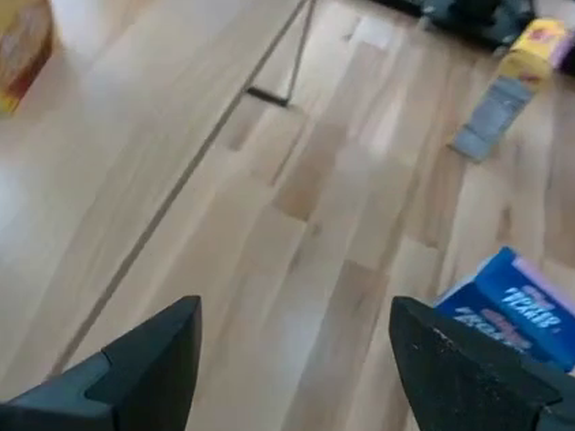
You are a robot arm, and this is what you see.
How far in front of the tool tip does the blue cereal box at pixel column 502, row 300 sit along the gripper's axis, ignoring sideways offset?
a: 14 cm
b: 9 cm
a
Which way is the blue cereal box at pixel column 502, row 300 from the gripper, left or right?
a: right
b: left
a
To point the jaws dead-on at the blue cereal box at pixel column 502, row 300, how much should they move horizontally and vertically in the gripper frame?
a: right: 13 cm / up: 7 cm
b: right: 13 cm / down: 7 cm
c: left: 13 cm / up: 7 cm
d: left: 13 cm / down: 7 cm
b
